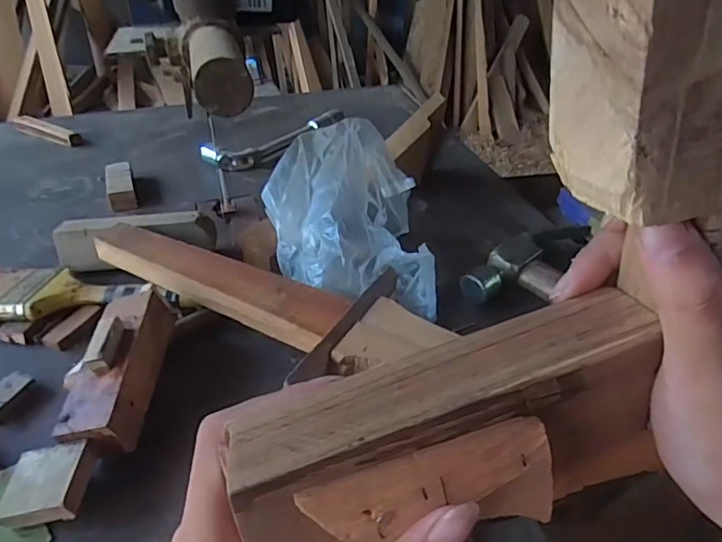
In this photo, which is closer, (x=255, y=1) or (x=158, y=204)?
(x=255, y=1)

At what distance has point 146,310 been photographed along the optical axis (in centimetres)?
35.4

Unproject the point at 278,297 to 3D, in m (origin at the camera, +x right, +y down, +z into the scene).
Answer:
(-0.056, 0.018, 0.371)

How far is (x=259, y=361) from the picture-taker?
37.2 cm

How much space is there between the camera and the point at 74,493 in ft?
0.90

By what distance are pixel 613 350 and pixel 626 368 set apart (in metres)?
0.01

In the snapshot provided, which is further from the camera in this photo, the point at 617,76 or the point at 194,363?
the point at 194,363

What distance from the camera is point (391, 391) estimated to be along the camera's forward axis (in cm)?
19.1

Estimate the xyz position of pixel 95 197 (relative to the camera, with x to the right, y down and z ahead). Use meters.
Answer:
(-0.286, -0.079, 0.585)

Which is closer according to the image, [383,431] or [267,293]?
[383,431]

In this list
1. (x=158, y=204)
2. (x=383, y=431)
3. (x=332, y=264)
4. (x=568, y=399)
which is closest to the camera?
(x=383, y=431)

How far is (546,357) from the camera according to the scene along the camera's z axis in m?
0.20

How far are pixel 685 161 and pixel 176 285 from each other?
0.34 metres

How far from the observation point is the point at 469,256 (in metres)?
0.46

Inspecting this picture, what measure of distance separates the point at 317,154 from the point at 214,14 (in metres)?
0.19

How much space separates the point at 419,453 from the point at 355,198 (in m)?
0.27

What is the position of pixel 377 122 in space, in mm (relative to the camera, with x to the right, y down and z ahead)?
(25, -232, 848)

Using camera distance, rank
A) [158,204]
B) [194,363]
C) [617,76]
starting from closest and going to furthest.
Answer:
[617,76] → [194,363] → [158,204]

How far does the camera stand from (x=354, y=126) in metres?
0.45

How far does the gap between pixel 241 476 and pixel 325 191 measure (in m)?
0.29

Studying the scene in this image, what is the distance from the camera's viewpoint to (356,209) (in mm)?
424

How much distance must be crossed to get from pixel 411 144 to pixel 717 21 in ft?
1.44

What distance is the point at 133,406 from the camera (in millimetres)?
313
